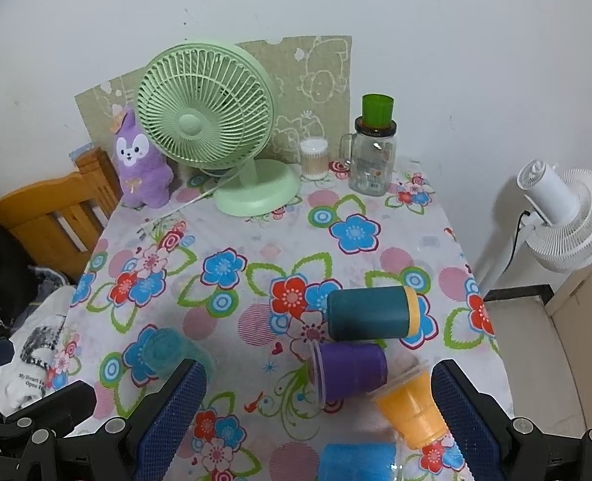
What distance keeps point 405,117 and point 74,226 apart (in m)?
0.925

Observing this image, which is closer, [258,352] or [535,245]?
[258,352]

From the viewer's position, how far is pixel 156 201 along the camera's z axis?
0.594 m

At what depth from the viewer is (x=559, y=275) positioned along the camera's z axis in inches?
38.46

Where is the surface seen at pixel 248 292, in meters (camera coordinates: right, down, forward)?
(-0.070, 0.075, 0.428)

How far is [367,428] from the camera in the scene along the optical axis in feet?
0.919

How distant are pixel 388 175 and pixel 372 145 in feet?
0.230

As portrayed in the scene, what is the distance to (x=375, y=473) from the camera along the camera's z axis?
19.5 centimetres

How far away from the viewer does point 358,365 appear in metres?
0.279

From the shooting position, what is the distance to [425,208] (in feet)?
1.718

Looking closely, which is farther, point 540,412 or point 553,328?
point 553,328

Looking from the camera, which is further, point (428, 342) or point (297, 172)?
point (297, 172)

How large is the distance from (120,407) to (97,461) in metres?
0.365

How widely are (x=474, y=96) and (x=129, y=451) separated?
0.743 m

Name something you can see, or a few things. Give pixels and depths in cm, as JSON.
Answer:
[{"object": "purple cup", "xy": [350, 372], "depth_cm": 27.4}, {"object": "white floor fan", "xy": [563, 215], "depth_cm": 48.4}, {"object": "blue cup", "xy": [356, 472], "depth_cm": 20.3}, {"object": "orange cup", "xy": [410, 410], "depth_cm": 24.6}, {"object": "dark teal cup", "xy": [372, 314], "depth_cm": 32.9}]

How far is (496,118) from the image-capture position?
1.801 ft

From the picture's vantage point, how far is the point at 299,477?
248 mm

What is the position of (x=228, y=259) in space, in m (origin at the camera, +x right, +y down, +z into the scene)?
(-0.110, 0.029, 0.479)
